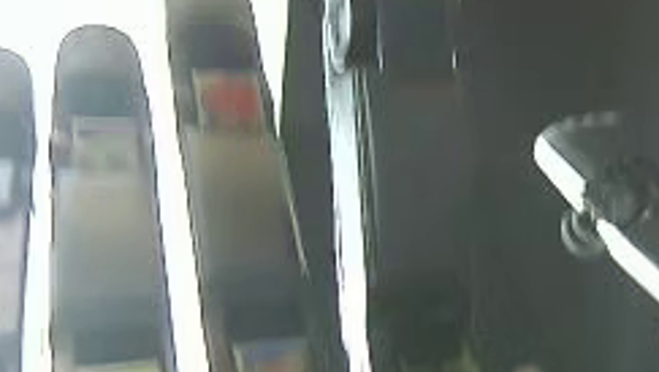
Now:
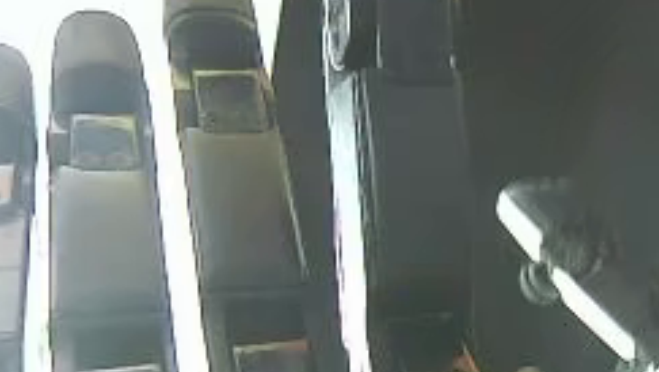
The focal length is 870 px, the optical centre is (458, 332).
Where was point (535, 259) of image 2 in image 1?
[578, 208]
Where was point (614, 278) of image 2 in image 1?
out of view
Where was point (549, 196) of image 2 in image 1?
[591, 135]
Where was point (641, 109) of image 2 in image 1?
out of view
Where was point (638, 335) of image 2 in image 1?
out of view
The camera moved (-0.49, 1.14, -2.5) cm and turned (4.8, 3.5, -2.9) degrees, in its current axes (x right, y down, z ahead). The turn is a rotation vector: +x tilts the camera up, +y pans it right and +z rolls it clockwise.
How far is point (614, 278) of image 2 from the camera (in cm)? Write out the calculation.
Same point in image 1: out of view, so can't triangulate
Depth ≈ 38.4 cm
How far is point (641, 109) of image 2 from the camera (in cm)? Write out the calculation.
Same point in image 1: out of view, so can't triangulate
Depth ≈ 76.9 cm
